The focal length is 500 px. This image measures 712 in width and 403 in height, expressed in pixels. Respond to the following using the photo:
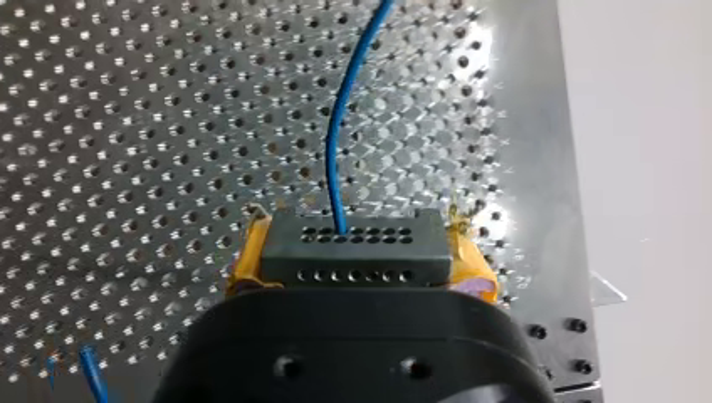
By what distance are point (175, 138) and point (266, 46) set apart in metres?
0.09

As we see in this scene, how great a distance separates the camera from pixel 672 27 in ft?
1.19

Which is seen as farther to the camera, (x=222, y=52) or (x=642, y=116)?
(x=642, y=116)

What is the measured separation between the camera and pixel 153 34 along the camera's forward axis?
33.9 centimetres

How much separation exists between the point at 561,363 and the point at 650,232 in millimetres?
120

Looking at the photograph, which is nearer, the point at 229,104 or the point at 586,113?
the point at 229,104

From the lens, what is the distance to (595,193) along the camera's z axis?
373 millimetres

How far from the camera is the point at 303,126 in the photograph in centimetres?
34.5

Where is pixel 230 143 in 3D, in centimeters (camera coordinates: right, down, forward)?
(-8.4, -4.3, 34.3)

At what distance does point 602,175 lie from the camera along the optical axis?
0.37 meters

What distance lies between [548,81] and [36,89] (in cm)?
34.8

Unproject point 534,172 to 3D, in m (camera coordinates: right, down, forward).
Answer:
(0.127, -0.025, 0.355)

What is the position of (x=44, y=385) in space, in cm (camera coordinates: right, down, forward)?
(-21.0, 12.1, 34.1)

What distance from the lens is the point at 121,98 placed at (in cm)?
33.9

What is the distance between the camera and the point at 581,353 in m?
0.36

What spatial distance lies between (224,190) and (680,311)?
35.1cm

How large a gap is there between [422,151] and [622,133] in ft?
0.49

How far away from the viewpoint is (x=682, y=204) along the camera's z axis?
0.37m

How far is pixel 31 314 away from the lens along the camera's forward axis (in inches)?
13.36

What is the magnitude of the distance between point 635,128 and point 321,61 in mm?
233
